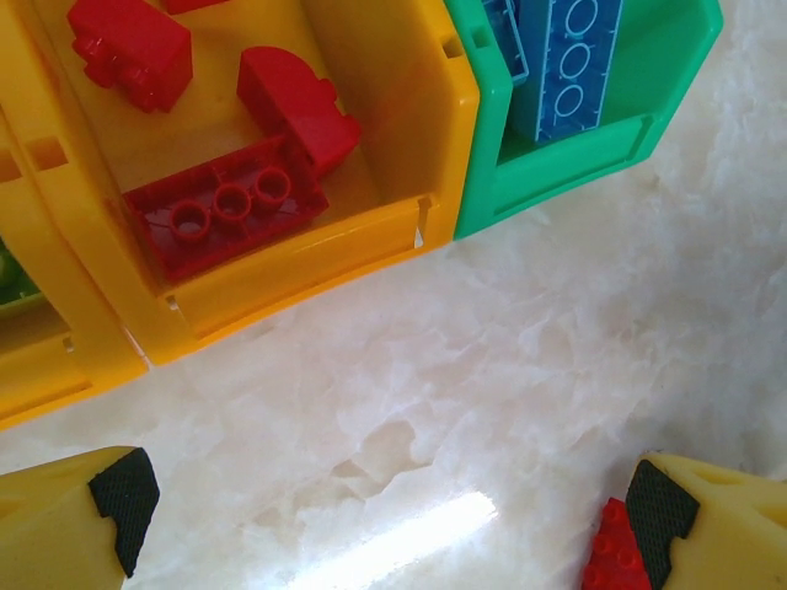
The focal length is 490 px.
If you covered the right half of this photo with your hand, would most of the green container at (578, 166) still be visible?
No.
Panning which way, right or left, would be sensible if you want the green container at (578, 166) centred in the shot?
Right.
